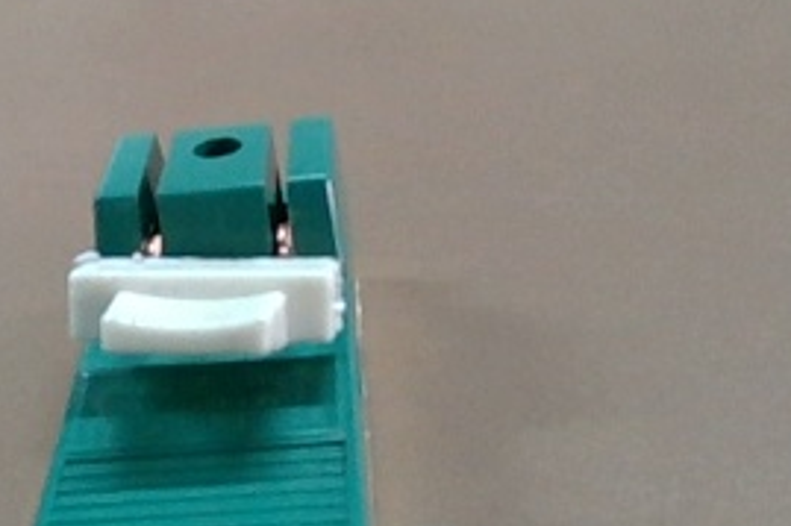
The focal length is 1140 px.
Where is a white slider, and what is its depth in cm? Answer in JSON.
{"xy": [248, 307], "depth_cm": 15.5}
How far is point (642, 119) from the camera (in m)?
0.31
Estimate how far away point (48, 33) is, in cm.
44.7
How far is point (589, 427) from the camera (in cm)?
19.6
